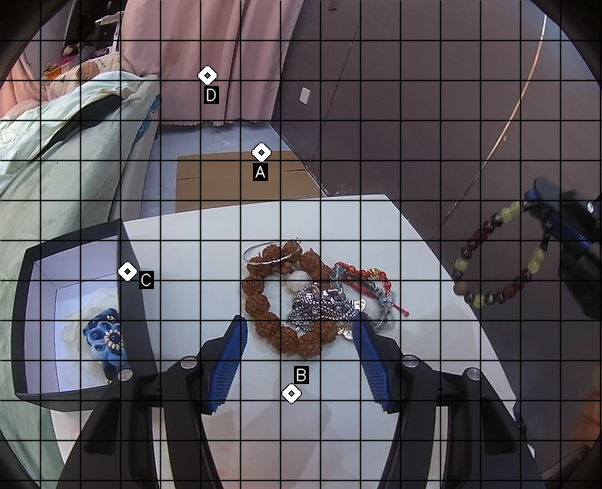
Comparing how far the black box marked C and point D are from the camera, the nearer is the black box marked C.
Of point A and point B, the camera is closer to point B.
